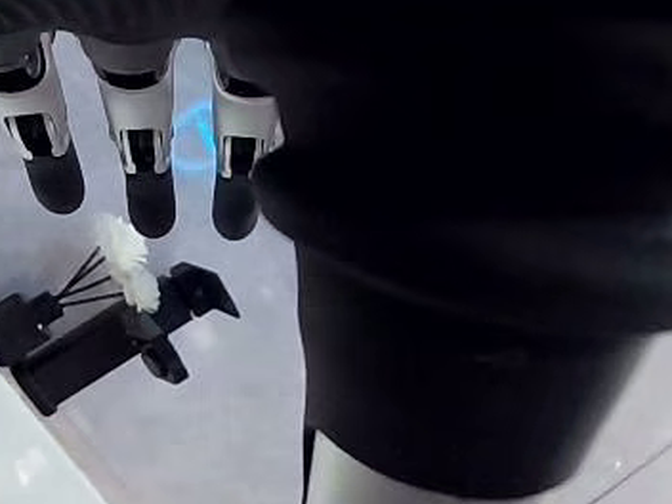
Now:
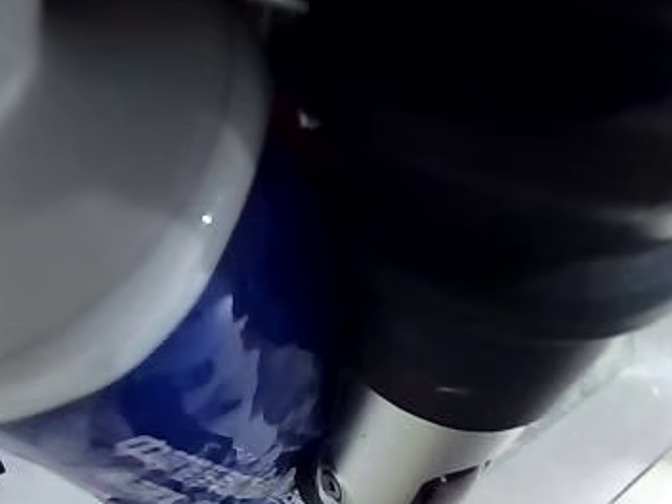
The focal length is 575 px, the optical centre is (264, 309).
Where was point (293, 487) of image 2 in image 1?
on the gripper
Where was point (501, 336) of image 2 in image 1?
on the gripper
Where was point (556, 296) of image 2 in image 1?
on the gripper
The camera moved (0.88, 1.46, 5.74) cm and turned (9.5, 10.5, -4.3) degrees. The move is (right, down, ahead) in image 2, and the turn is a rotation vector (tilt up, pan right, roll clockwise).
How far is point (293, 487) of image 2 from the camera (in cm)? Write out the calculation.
Match in image 1: it moves with the camera, so can't triangulate
Depth: about 10.8 cm
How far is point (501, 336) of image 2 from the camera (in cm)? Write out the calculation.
Match in image 1: it moves with the camera, so can't triangulate
Depth: about 7.0 cm
